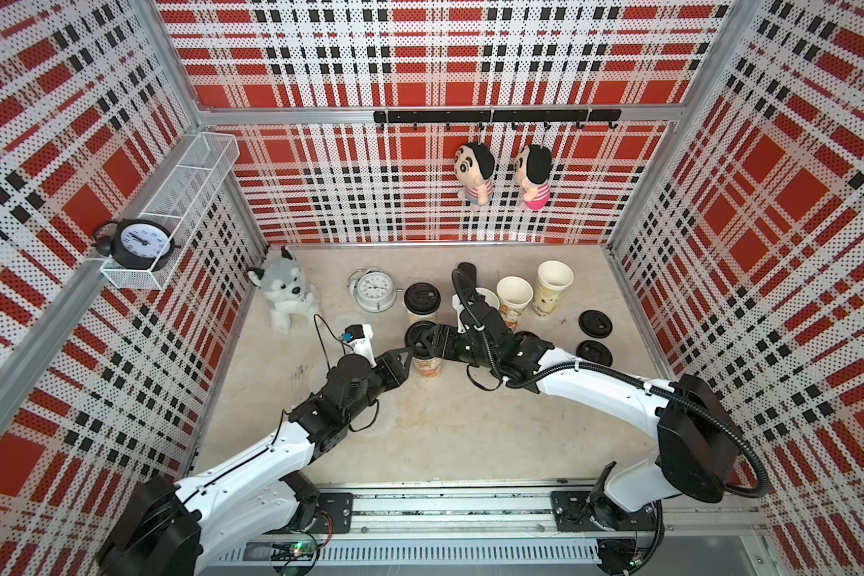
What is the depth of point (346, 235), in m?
1.269
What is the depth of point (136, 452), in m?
0.731
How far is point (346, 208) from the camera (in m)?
1.183
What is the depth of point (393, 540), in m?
0.726
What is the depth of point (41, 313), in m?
0.551
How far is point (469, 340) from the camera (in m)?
0.650
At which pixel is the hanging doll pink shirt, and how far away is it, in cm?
(533, 170), 95.9 cm
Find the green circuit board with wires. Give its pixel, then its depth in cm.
(290, 557), 72.5 cm
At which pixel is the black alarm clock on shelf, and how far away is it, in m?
(147, 246), 0.652 m
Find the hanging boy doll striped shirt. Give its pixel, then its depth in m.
(475, 164), 0.925 m
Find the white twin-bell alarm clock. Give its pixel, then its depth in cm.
(373, 290), 107.0 cm
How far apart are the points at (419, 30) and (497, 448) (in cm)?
93.1
